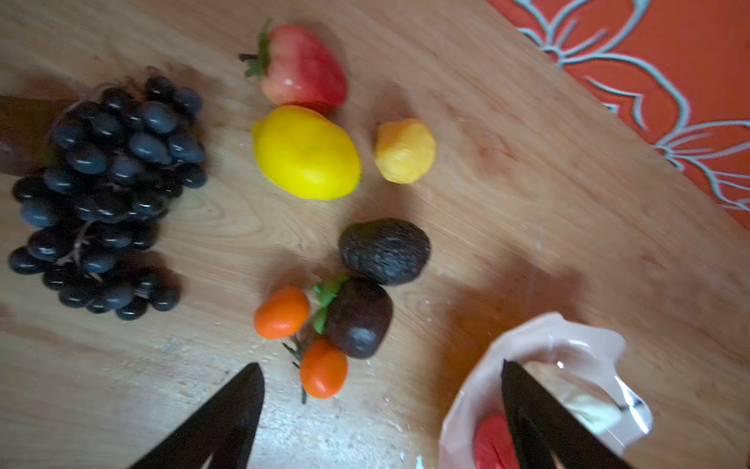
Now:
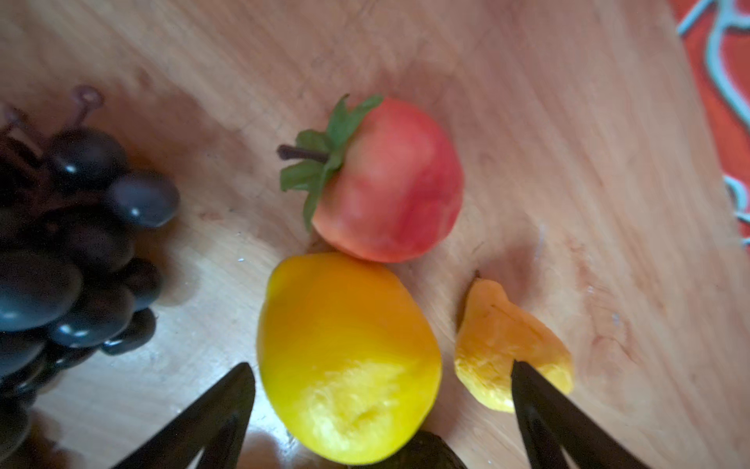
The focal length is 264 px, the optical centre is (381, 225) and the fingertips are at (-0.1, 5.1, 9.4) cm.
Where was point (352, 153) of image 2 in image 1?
[269, 47]
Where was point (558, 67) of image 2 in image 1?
[377, 0]
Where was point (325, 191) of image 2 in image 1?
[264, 70]
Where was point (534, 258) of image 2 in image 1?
[412, 107]
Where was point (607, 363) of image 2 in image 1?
[499, 165]
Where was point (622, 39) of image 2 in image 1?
out of view
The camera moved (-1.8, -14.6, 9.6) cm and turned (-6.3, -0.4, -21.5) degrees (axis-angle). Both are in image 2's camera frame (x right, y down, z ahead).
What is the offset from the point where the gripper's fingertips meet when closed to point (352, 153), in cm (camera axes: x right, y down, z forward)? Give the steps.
Match in image 1: (269, 47)
Lens distortion: small, but non-square pixels can throw off triangulation
Estimated depth ≈ 8.7 cm
Right of the camera ≈ -1.0 cm
Down from the camera ≈ -2.2 cm
From the fingertips = (right, down, depth) − fingertips = (-1.0, -2.2, 8.7) − (-0.1, 5.1, 9.4) = (-0.9, -7.3, -0.7) cm
Is that point where the fingertips would close? no
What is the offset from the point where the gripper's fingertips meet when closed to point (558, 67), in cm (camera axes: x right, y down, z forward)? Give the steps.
Match in image 1: (377, 0)
Lens distortion: small, but non-square pixels can throw off triangulation
Estimated depth ≈ 15.0 cm
Right of the camera ≈ 10.1 cm
Down from the camera ≈ -8.4 cm
From the fingertips = (right, down, depth) − fingertips = (10.1, -8.4, 15.0) − (-0.1, 5.1, 9.4) = (10.2, -13.5, 5.6) cm
Is that point where the fingertips would close? no
